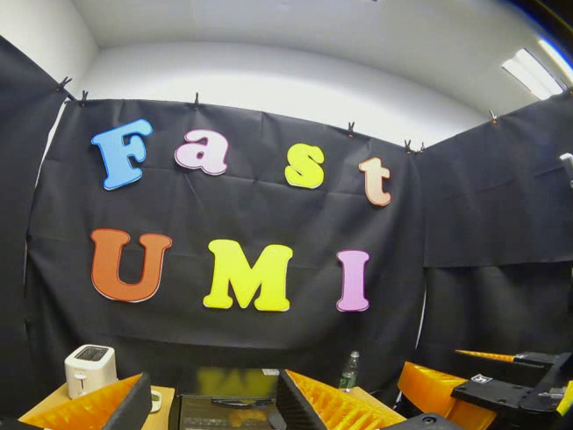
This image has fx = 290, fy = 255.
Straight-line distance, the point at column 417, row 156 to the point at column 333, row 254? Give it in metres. Approx. 0.857 m.
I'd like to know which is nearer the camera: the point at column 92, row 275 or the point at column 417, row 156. The point at column 92, row 275.
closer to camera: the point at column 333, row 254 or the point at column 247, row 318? The point at column 247, row 318.
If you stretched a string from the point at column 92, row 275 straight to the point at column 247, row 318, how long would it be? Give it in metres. Approx. 0.618 m.
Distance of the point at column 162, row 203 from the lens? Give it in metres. Approx. 0.980 m.
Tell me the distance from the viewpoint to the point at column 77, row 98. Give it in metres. Approx. 1.013 m.
